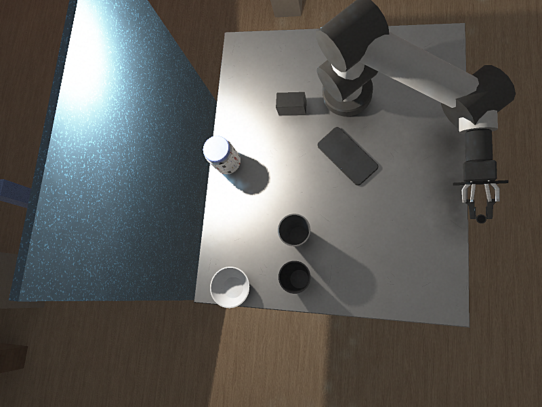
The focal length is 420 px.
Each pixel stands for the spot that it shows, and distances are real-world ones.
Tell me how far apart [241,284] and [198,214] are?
58.4cm

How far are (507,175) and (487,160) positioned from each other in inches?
46.90

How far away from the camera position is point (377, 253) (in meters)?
1.05

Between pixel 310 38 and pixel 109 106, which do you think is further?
pixel 310 38

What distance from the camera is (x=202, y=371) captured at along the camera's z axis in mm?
1991

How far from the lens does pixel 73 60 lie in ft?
2.87

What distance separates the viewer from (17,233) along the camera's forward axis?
2333mm

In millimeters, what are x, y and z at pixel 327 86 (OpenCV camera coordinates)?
(141, -291, 1058)

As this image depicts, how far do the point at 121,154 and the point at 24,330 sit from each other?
64.75 inches

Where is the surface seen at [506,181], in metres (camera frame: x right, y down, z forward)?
(0.504, -0.047, 0.908)

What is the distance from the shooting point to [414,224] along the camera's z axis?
41.22 inches

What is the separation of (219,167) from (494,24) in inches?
69.93

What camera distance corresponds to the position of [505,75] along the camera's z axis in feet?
2.92

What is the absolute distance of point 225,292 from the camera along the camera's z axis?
3.580 feet

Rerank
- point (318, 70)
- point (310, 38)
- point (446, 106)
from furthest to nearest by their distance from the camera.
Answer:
point (310, 38)
point (318, 70)
point (446, 106)

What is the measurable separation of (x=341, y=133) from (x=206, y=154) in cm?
35.8

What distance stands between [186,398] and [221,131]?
4.532 ft

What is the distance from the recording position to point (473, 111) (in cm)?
89.2

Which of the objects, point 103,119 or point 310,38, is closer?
point 103,119

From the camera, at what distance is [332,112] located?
1.15 m

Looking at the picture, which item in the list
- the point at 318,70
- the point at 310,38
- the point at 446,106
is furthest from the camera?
the point at 310,38

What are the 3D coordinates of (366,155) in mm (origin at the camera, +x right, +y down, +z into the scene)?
(246, -124, 1098)

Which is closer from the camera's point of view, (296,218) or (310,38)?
(296,218)
